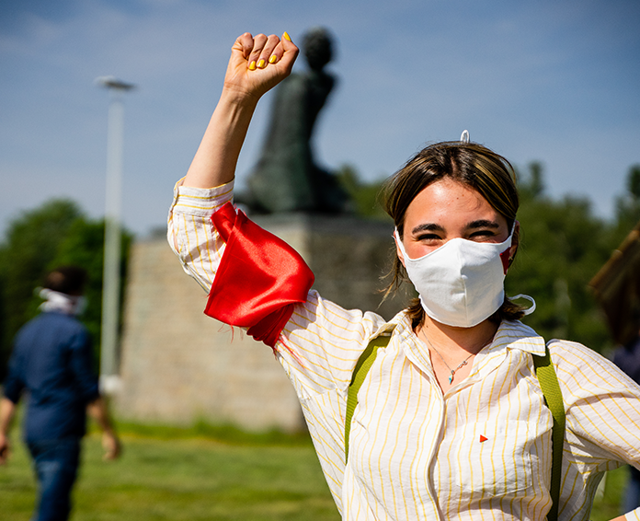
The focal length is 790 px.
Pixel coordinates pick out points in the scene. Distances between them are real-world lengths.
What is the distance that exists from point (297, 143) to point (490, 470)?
11.4 meters

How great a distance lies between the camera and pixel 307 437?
38.8ft

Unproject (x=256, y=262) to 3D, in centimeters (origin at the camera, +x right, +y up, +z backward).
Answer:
(-16, -1, -198)

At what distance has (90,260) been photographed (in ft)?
131

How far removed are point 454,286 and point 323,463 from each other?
1.87 feet

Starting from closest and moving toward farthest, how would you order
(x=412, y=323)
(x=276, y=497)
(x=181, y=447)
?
(x=412, y=323)
(x=276, y=497)
(x=181, y=447)

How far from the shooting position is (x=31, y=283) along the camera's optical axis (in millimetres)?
62390

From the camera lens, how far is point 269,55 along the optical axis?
194 centimetres

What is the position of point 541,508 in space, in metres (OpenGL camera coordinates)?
(0.49, -0.55, -1.76)

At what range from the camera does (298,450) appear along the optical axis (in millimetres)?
11472

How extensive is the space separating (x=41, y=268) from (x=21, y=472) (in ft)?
189

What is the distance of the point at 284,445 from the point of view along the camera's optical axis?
38.7 feet

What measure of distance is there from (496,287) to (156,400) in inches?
496

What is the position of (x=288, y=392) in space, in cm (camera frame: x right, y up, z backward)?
(-48, -198, -1187)

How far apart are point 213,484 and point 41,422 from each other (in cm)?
448

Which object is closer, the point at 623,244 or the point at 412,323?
the point at 412,323

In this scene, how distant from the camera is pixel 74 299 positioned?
213 inches

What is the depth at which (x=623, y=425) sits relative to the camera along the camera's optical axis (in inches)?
67.3

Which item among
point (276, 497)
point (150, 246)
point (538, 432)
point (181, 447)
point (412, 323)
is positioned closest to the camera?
point (538, 432)

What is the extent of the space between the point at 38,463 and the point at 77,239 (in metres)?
36.9

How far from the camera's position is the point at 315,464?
10531 millimetres

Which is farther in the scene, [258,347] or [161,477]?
[258,347]

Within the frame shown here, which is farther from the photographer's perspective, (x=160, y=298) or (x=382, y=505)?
(x=160, y=298)
